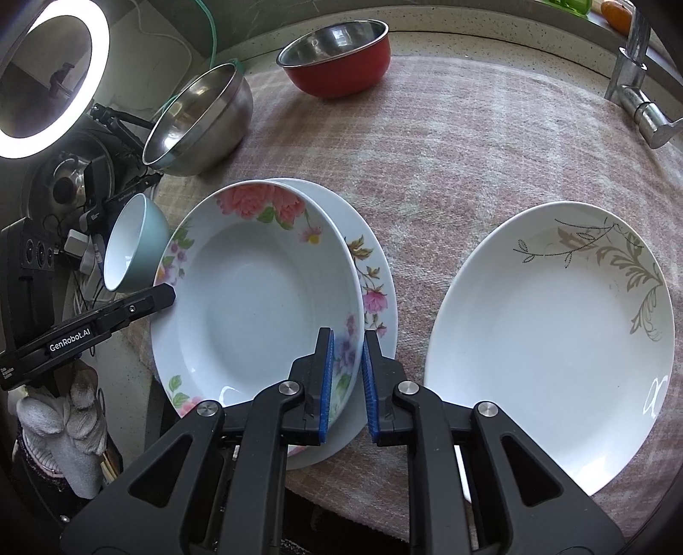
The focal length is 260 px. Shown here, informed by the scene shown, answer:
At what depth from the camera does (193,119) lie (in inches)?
9.69

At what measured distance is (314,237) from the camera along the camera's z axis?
0.145m

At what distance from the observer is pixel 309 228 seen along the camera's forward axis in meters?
0.146

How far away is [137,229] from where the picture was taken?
0.242 meters

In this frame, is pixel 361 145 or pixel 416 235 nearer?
pixel 416 235

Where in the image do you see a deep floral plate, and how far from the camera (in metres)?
(256, 295), 0.175 metres

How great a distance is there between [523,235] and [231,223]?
19.1cm

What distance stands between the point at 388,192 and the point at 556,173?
13.0 centimetres

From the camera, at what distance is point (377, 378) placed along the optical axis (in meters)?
0.085

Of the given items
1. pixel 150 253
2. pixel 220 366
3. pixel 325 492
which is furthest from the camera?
pixel 150 253

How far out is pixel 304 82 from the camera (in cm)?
19.1

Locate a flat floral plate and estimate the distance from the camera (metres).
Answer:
(367, 265), 0.141 metres

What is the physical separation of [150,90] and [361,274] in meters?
0.638

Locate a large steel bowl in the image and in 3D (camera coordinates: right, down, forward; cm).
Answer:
(201, 120), at (-12.2, -13.0, 17.7)

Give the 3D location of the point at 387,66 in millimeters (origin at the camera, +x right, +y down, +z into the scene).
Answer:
(42, -190, 189)

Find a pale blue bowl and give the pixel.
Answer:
(132, 243)

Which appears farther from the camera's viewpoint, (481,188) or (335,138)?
(335,138)

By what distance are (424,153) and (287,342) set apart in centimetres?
16.2

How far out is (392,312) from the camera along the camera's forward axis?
12.9 centimetres

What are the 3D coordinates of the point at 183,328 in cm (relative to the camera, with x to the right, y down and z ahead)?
(-12.9, 4.7, 18.3)

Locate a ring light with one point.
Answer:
(47, 77)

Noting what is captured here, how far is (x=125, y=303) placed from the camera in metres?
0.139

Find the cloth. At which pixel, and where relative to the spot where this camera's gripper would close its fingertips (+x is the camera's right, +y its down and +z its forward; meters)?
[470,150], offset (0.092, -0.124, 0.032)
